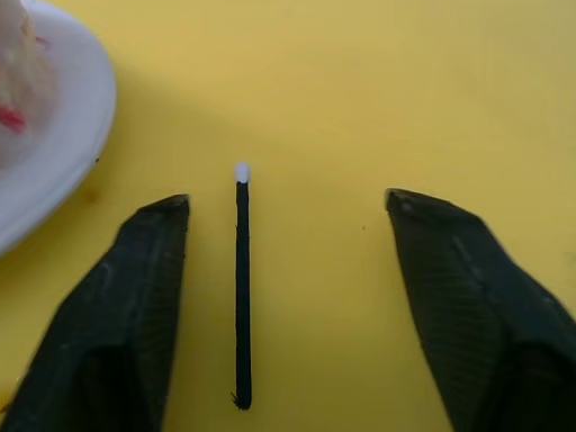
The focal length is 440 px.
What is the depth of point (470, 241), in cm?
7.3
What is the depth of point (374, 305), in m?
0.091
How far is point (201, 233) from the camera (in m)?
0.102
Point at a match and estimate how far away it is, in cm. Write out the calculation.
Pixel: (242, 286)
Edge pixels: (243, 162), (243, 410)
Span in pixels = 410 − 162 = 248 px
True span ≈ 5.6 cm
Distance = focal length × true span ÷ span in pixels = 440 × 5.6 ÷ 248 = 9.9 cm
